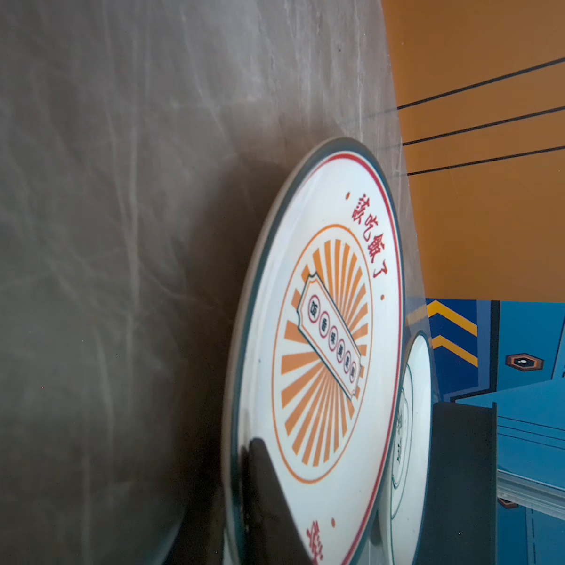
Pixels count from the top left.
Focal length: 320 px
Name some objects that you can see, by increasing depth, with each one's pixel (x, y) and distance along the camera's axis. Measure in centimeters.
white round plate: [313, 375], 13.7 cm
white round plate: [408, 465], 29.3 cm

